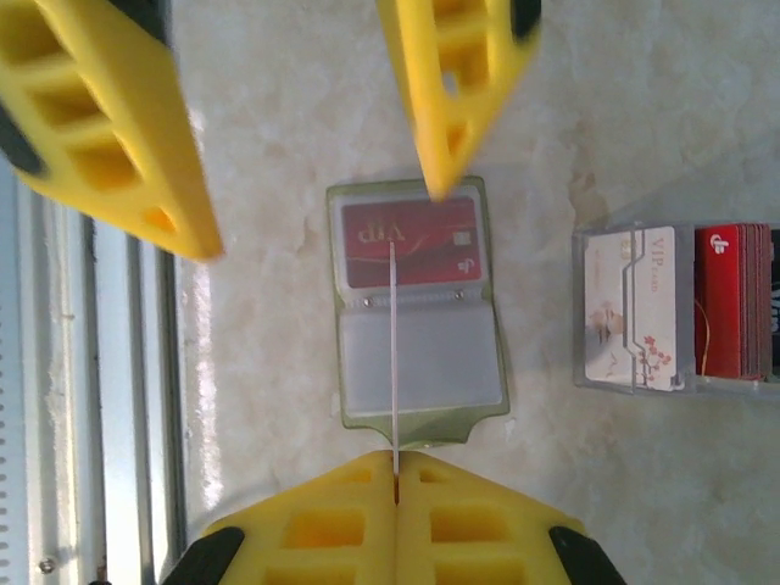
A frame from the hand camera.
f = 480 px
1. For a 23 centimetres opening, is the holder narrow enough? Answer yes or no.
yes
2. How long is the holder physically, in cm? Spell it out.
seventeen centimetres
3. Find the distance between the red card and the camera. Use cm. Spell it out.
thirty-one centimetres
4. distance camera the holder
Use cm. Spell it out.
thirty centimetres
